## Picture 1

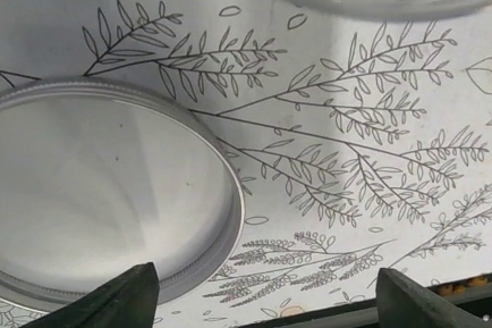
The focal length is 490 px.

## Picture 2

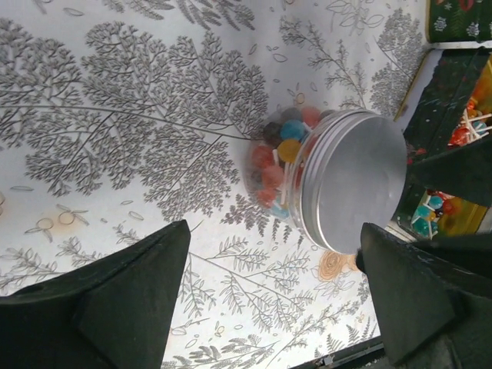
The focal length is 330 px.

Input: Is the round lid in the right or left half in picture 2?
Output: Right
